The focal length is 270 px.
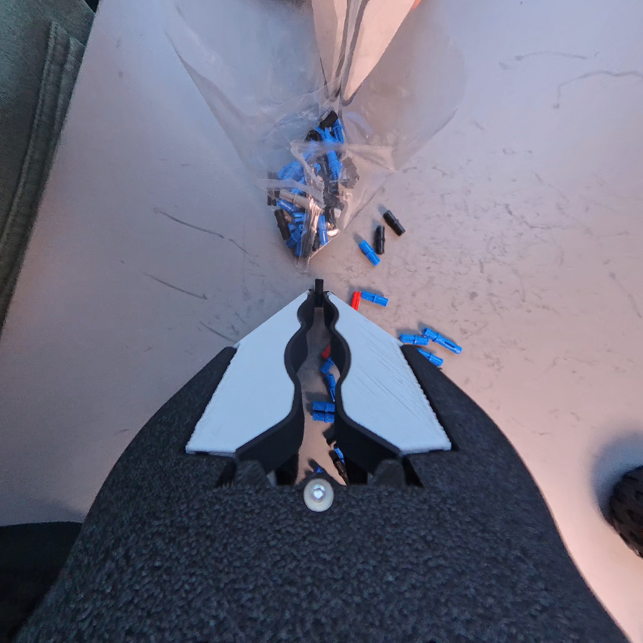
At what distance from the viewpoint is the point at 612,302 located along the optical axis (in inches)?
6.44

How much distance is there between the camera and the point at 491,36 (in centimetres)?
16.2

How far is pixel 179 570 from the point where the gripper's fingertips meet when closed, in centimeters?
12.5

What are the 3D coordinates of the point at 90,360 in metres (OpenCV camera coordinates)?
(-0.133, 0.022, 0.155)

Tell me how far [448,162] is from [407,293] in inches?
3.26

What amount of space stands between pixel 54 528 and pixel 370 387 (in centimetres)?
20.0

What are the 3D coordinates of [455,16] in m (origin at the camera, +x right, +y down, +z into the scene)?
(0.080, -0.183, 0.162)

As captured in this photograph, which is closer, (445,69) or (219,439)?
(219,439)

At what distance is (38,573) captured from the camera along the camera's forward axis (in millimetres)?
135

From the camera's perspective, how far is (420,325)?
161 mm

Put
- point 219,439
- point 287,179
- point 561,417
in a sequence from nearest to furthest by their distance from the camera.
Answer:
point 219,439, point 287,179, point 561,417

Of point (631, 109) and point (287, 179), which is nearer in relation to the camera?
point (287, 179)

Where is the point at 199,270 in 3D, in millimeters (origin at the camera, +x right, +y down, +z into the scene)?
(-71, -30, 158)

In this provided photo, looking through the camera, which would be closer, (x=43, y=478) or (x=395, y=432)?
(x=395, y=432)

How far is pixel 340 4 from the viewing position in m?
0.10

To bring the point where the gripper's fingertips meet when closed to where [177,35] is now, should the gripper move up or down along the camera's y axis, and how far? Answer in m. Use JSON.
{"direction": "up", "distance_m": 0.152}

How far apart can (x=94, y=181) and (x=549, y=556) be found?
23.6cm

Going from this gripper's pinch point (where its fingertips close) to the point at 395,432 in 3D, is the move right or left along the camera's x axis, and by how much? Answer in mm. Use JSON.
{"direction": "right", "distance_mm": 18}

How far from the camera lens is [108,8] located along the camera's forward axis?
0.510 ft

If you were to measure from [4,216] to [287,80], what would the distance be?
0.17 m

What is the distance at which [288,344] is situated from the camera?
0.317ft

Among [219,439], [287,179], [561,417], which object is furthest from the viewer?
[561,417]

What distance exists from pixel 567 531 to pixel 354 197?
236mm

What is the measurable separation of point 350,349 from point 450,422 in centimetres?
3.8

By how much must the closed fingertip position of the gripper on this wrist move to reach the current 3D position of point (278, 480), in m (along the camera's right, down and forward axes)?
(-0.025, 0.107, 0.005)

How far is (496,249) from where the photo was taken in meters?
0.16

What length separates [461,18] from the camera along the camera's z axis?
0.16 m
